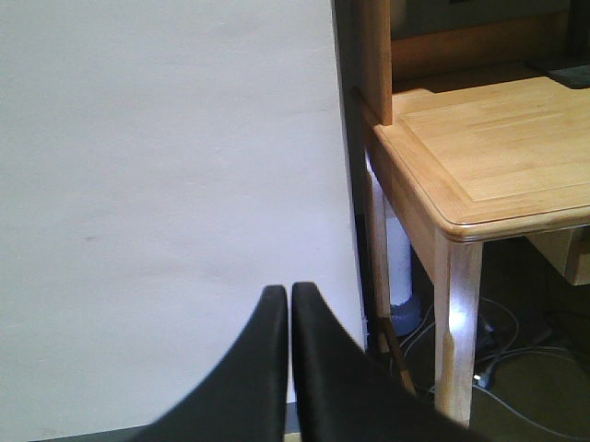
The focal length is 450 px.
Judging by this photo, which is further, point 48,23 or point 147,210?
point 147,210

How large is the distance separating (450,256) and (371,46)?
0.36 metres

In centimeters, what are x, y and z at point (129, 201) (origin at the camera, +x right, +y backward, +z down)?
(-26.3, -77.5, -0.2)

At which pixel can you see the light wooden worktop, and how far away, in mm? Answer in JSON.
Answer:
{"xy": [498, 157], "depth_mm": 586}

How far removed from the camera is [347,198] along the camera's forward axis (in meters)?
0.79

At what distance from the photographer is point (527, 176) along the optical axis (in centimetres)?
53.7

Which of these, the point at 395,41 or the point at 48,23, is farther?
the point at 395,41

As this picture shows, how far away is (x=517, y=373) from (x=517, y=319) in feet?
0.64

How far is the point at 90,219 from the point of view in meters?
0.79

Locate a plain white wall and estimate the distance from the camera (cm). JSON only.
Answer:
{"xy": [167, 184], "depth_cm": 76.2}

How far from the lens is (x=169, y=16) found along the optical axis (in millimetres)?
635

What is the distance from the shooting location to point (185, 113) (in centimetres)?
70.5

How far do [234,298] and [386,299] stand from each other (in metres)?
0.48

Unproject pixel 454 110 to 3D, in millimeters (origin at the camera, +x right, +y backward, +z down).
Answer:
(272, -740, -147)

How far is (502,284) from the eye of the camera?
4.763 ft

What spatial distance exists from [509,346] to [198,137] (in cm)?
103.4

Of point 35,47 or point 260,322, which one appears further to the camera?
point 35,47

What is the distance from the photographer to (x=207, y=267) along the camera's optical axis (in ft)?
2.80

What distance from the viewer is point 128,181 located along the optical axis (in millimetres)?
757
